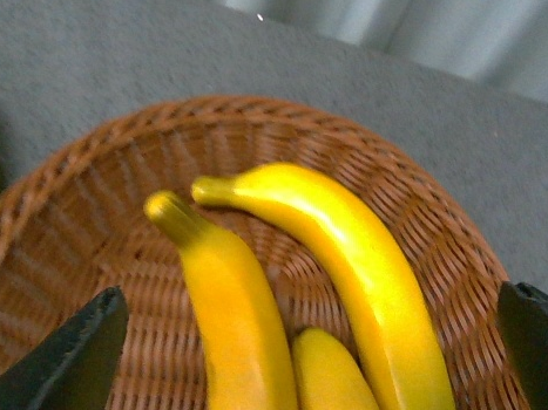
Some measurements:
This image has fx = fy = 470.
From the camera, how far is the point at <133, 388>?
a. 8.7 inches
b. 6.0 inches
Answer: a
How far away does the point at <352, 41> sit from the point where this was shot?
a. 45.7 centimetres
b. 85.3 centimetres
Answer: a
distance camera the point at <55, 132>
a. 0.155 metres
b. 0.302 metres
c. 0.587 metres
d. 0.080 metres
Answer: b
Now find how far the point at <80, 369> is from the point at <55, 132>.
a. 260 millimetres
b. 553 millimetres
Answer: a
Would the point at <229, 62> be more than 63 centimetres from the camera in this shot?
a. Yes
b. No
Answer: b
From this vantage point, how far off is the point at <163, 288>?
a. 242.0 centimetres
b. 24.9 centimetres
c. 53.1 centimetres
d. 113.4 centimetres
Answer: b
